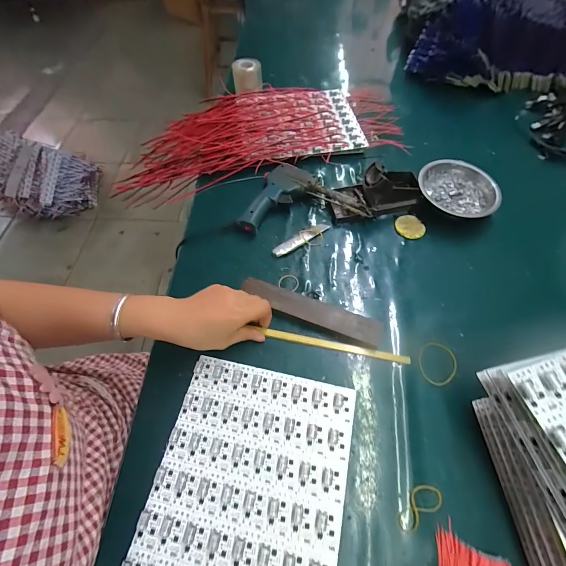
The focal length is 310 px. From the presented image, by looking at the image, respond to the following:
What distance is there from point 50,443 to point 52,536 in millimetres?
55

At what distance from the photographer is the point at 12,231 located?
158.5 cm

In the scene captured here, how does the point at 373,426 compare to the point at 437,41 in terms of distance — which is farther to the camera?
the point at 437,41

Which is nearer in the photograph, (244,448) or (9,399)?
(9,399)

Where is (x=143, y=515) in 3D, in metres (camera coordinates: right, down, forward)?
(-0.143, 0.238, 0.318)

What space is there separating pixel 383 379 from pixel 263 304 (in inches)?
7.07

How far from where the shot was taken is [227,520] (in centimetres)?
32.3

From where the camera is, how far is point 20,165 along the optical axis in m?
1.414

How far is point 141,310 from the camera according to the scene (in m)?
0.367

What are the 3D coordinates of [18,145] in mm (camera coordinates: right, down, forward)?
(-1236, -645, 1450)

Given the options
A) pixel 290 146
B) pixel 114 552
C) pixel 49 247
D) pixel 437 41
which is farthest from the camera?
pixel 49 247

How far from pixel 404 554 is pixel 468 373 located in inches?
8.26

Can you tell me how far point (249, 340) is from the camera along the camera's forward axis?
1.352 ft

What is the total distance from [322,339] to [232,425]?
0.156 metres

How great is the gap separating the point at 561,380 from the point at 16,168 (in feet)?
6.393

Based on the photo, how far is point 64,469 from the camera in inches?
8.60

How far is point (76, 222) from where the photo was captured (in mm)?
1599

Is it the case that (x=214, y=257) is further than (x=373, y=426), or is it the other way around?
(x=214, y=257)

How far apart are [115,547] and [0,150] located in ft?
5.890

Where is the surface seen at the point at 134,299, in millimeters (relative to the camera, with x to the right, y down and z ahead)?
(-180, 19, 376)

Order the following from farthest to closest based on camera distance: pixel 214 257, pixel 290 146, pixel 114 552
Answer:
pixel 290 146 > pixel 214 257 > pixel 114 552

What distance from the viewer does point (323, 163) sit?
606 mm

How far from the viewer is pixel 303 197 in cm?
54.4
